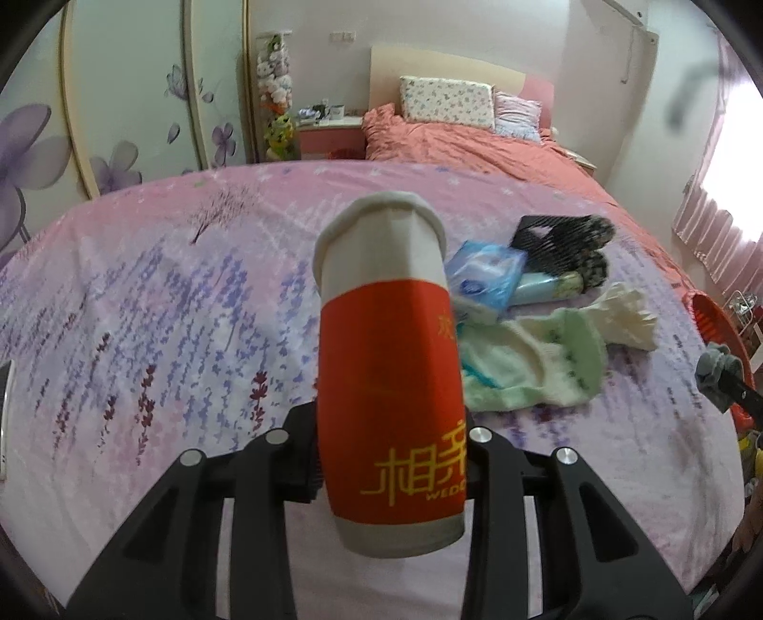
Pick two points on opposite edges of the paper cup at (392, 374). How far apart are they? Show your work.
Actual size ≈ 3.8 cm
Edges: (318, 377), (459, 372)
Size in the image = √((459 − 318)² + (377 − 372)²) = 141 px
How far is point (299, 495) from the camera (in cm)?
6.3
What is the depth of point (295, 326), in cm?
18.6
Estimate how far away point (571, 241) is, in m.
0.22
